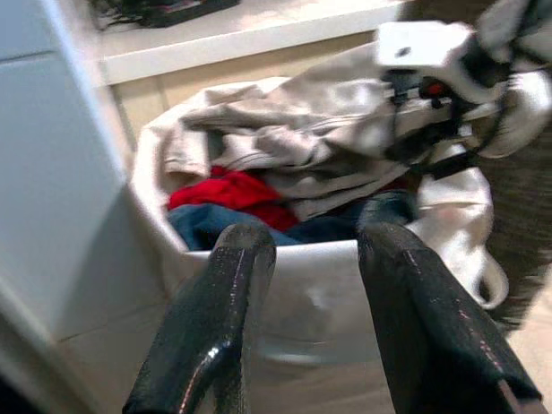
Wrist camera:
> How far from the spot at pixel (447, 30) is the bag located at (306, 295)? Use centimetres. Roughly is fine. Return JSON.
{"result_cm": 25}
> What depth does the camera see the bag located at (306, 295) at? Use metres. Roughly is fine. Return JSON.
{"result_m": 0.24}
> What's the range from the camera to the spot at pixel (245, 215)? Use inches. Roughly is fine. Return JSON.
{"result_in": 11}
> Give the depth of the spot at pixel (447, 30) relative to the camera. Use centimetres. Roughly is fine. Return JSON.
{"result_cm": 30}
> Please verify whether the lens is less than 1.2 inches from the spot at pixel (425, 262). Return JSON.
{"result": false}
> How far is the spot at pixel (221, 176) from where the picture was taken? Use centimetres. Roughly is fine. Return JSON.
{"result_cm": 40}
